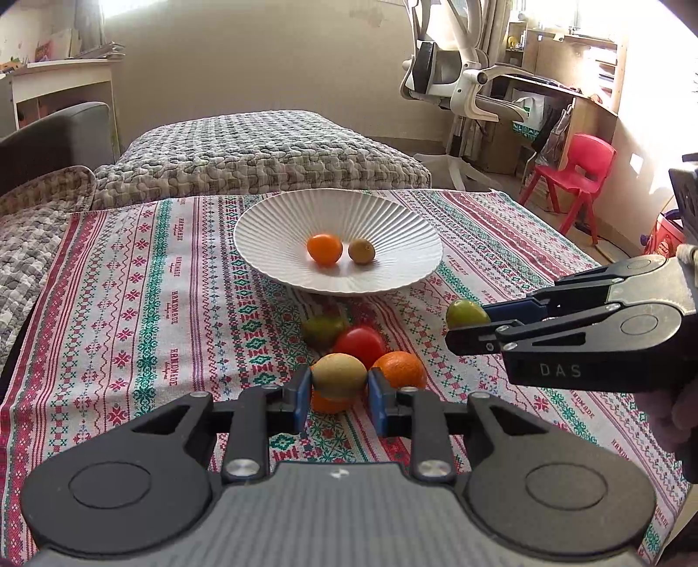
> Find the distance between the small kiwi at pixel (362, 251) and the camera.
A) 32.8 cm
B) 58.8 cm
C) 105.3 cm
A) 32.8 cm
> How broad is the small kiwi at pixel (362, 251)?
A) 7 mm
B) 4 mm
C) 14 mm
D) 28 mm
D) 28 mm
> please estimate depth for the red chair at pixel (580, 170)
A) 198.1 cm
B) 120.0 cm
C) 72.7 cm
B) 120.0 cm
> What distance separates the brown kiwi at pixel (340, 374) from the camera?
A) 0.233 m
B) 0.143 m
B) 0.143 m
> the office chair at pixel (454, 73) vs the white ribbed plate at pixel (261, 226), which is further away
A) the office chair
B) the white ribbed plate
A) the office chair
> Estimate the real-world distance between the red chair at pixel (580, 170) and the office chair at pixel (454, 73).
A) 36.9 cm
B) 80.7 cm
B) 80.7 cm
